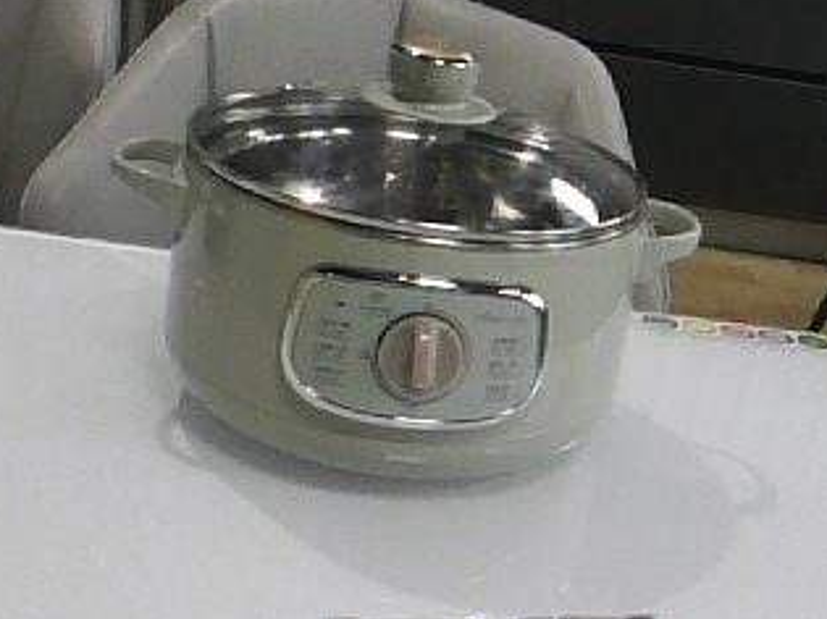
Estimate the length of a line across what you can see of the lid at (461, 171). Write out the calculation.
Real size ~ 23.0 cm
Edges: (190, 150), (641, 186)
Apparent size = sqrt((641 - 190)**2 + (186 - 150)**2) = 452 px
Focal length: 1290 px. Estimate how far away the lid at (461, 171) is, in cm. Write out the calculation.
Distance = focal length * real size / apparent size = 1290 * 23.0 / 452 = 65.6 cm
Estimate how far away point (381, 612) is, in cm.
54.8
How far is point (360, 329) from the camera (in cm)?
57.7
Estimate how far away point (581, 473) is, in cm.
68.8
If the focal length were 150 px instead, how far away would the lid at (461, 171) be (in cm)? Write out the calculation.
Distance = focal length * real size / apparent size = 150 * 23.0 / 452 = 7.6 cm
